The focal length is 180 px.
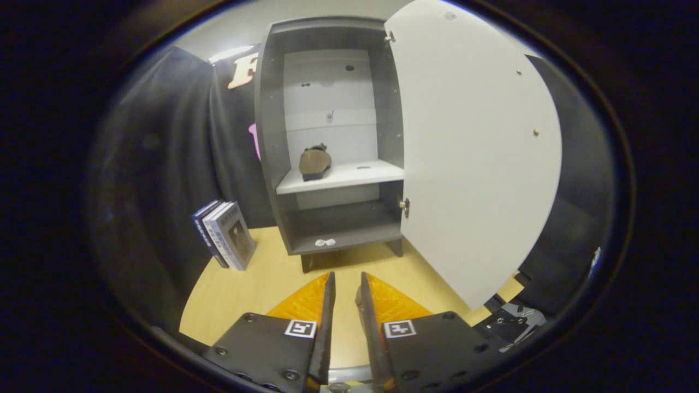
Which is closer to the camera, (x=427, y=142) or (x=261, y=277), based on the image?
(x=427, y=142)

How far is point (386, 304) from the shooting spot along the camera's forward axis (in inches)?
3.62

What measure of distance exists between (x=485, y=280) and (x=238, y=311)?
24.22 inches

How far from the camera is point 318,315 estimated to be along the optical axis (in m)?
0.080

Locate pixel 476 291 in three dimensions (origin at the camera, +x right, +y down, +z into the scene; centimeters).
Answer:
(24.7, 20.4, 25.4)

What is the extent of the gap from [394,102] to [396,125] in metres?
0.081

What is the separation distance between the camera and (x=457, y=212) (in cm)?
30.1

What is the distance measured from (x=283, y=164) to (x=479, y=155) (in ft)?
1.672

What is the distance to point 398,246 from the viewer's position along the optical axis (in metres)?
0.577

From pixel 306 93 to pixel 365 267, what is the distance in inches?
29.37

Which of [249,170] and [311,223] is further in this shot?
[249,170]

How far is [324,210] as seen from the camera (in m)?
0.685

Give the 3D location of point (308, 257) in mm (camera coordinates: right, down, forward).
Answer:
(-151, 207, 557)

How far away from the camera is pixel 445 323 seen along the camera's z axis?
0.059 metres

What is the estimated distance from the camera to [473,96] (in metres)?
0.185

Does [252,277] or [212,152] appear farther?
[212,152]

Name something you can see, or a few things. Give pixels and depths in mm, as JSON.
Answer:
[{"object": "brown shoe", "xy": [314, 161], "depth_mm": 419}]

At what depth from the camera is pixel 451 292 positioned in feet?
1.306
